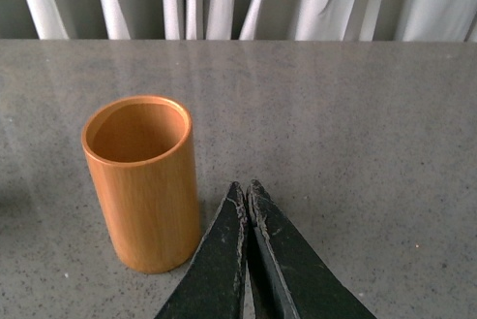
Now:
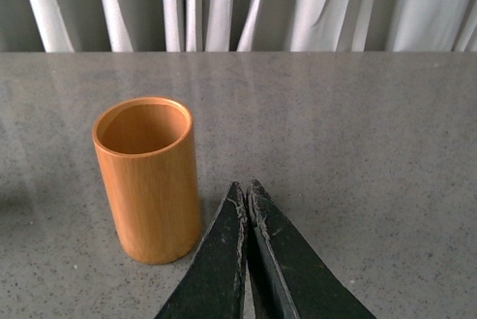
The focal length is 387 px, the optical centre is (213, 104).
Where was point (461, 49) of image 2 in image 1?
[474, 39]
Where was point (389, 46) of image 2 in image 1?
[399, 33]
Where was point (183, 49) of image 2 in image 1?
[183, 37]
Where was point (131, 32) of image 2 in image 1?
[128, 18]
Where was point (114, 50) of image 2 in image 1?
[111, 38]
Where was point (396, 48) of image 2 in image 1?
[406, 37]
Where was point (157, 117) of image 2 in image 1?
[153, 118]
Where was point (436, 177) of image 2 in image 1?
[450, 179]
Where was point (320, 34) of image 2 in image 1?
[327, 22]
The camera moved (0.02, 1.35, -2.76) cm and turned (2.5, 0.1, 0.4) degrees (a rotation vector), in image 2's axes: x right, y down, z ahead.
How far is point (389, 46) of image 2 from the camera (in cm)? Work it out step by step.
In image 1: (399, 33)
Lens distortion: small
With the camera's turn undone = (399, 33) rotated by (-2.5, -0.1, -0.4) degrees = (396, 49)
Shift in x = 396 - 389 = 7 px, too small to triangulate
Estimated depth ≈ 70.2 cm
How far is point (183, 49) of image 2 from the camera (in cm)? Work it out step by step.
In image 1: (183, 37)
Lens distortion: small
With the camera's turn undone = (183, 37) rotated by (-2.5, -0.1, -0.4) degrees = (182, 54)
Shift in y = 54 - 49 = 5 px, too small to triangulate
Estimated depth ≈ 70.8 cm
